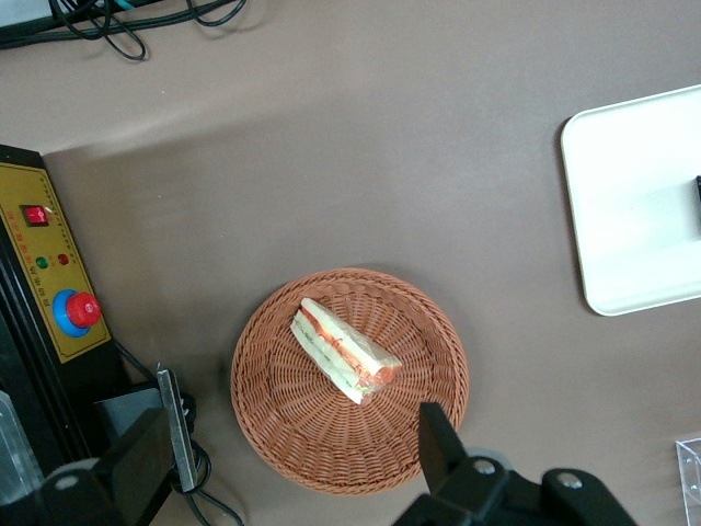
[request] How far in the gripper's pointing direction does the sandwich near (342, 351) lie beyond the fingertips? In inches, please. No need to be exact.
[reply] 12 in along the approach axis.
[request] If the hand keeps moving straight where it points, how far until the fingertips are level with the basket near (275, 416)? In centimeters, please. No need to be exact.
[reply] Close to 37 cm.
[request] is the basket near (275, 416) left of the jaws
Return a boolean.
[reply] True
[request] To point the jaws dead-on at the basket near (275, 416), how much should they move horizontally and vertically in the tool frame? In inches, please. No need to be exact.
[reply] The gripper should go 4 in left and 8 in down.
